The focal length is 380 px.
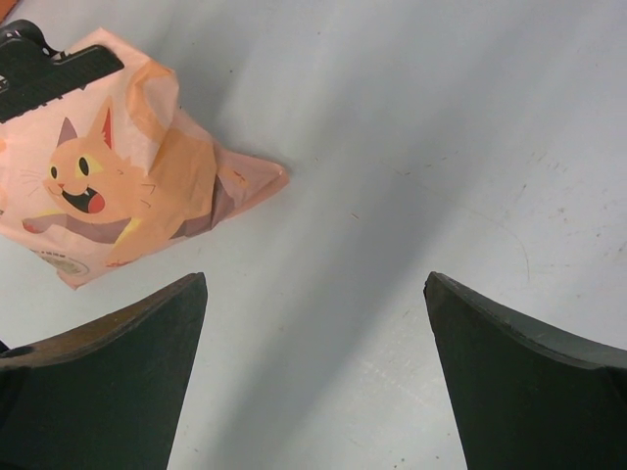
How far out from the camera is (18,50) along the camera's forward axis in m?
0.22

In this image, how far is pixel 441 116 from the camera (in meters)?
0.34

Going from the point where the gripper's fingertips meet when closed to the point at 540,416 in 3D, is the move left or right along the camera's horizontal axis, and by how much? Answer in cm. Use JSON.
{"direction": "right", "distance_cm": 4.5}

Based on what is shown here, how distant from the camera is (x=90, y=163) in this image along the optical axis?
0.28 metres

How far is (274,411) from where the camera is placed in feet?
1.20

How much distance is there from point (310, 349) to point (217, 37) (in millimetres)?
325

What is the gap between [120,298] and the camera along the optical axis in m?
0.40

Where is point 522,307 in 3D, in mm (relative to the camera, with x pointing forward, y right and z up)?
(327, 176, -60)

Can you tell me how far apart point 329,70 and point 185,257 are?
0.23 meters

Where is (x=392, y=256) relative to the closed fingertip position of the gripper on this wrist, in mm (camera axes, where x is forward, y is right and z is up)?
(200, 69, 0)

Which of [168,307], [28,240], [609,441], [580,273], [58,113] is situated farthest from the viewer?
[580,273]

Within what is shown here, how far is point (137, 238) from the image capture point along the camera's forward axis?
11.98 inches

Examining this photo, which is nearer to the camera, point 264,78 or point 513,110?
point 513,110

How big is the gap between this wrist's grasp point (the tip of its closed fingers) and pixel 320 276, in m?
0.21

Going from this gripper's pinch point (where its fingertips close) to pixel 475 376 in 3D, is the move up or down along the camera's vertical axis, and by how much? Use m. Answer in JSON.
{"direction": "down", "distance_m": 0.021}

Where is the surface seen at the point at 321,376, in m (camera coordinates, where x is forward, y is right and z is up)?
(0.358, 0.004, -0.130)

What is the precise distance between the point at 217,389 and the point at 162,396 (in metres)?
0.29

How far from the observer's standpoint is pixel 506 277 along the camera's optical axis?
33.0cm

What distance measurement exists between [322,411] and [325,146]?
25.0 centimetres

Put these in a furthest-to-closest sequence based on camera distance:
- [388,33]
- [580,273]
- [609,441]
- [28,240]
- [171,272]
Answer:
[171,272] > [388,33] > [580,273] > [28,240] > [609,441]

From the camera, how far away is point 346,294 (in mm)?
356

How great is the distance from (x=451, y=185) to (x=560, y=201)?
91 millimetres

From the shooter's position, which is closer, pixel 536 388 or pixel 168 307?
pixel 536 388

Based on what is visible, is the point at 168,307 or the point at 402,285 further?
the point at 402,285

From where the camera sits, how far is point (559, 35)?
0.33 m

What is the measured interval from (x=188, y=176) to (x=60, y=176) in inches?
3.75

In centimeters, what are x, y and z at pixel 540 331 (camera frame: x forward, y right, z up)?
(8.8, 5.2, -2.2)
